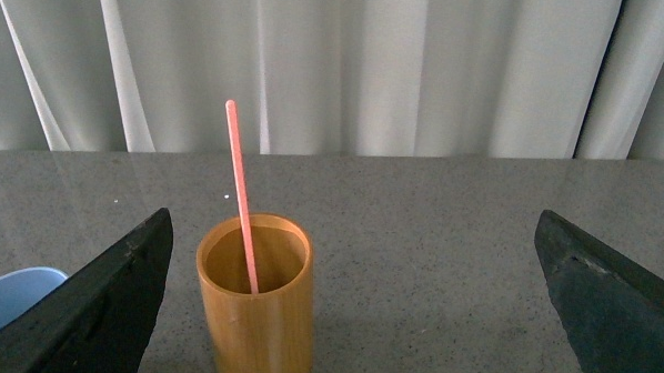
<question>I need to point straight at the holder at 254,305. How much left/right, how much up/down? I need it in centimeters. Answer in JSON. Count right and up as positive.</question>
<answer>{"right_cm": -4.3, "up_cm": -17.1}</answer>
<question>After going 19 cm forward, am I still short of the holder at 254,305? Answer in JSON.</question>
<answer>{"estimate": false}</answer>
<question>left or right for the chopstick at 241,189
Answer in JSON.</question>
<answer>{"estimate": "left"}</answer>
